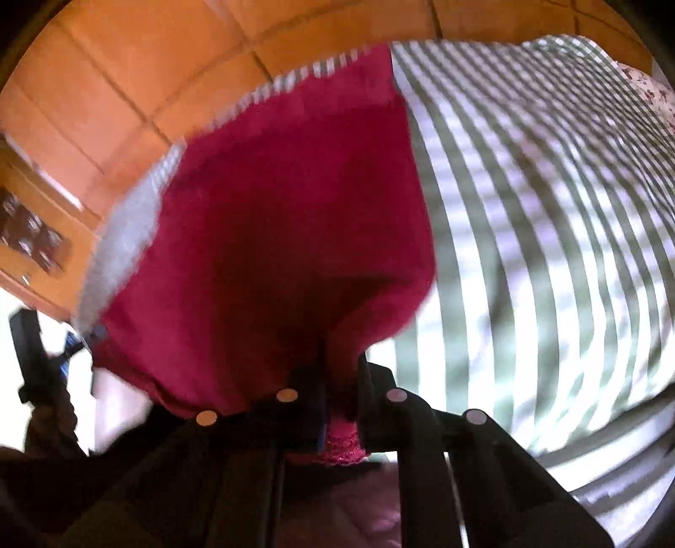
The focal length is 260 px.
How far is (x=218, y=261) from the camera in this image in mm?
187

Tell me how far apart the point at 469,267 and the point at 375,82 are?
0.831ft

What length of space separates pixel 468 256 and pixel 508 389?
0.09m

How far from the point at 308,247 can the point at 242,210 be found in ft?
0.26

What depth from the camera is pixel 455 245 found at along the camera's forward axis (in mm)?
160

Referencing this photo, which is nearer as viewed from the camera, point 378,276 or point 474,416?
point 474,416

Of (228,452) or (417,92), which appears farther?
(417,92)

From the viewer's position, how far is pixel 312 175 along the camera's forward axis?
0.633ft

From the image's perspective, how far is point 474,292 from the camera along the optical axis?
0.14 m

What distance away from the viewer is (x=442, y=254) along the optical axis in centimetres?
16.3

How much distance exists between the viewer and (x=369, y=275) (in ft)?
0.47

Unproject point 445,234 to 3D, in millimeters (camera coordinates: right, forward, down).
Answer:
(78, 167, -32)

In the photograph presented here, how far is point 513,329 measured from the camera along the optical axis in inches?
4.88

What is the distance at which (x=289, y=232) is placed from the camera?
0.580ft

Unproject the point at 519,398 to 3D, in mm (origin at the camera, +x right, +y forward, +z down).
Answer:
(105, 107, 67)

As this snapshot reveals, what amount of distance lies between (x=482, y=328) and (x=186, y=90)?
2.569 ft

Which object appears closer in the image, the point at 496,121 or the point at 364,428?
the point at 364,428
